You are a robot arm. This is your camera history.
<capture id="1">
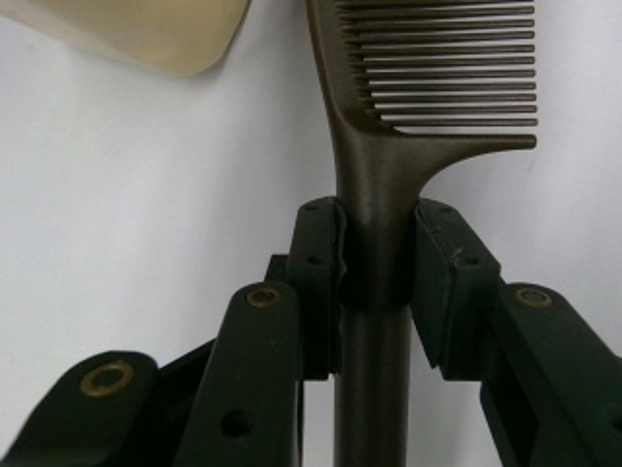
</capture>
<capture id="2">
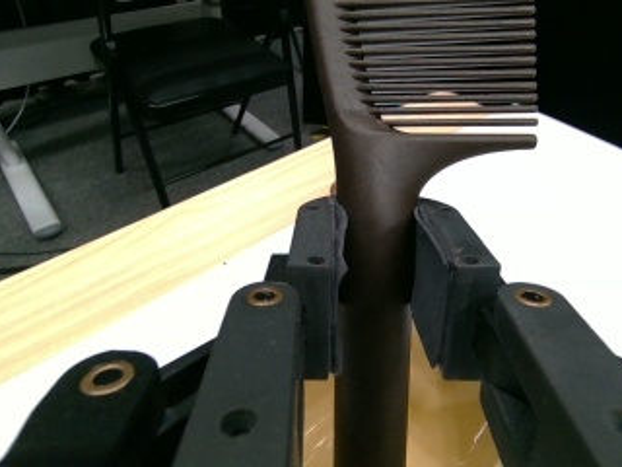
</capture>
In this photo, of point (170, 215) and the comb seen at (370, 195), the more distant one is point (170, 215).
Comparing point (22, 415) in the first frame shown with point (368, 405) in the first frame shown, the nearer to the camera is point (368, 405) in the first frame shown.
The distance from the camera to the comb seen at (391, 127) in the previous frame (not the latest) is nine centimetres.
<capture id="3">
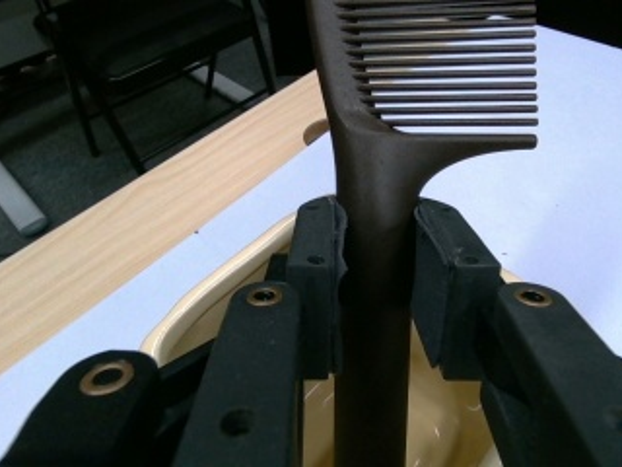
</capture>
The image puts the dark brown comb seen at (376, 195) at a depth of ten centimetres.
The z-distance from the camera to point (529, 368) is six centimetres.
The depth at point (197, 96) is one hundred fifty-five centimetres.
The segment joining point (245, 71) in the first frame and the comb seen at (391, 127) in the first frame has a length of eight centimetres.
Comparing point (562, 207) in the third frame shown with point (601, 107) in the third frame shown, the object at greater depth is point (601, 107) in the third frame shown.
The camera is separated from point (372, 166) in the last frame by ten centimetres.
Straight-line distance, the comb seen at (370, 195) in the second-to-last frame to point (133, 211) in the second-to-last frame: one hundred thirty-three centimetres.
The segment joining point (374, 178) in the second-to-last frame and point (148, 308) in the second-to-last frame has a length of twenty-one centimetres.
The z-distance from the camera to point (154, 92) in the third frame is one hundred fifty-nine centimetres.
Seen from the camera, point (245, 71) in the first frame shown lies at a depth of fifteen centimetres.
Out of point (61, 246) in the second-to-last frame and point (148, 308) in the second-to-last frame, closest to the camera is point (148, 308) in the second-to-last frame.
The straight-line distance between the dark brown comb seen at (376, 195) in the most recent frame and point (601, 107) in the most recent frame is thirty-two centimetres.
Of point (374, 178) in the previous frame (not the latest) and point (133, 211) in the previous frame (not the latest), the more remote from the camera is point (133, 211) in the previous frame (not the latest).
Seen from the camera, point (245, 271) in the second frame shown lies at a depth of twenty-eight centimetres.
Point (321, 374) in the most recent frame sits eight centimetres from the camera.
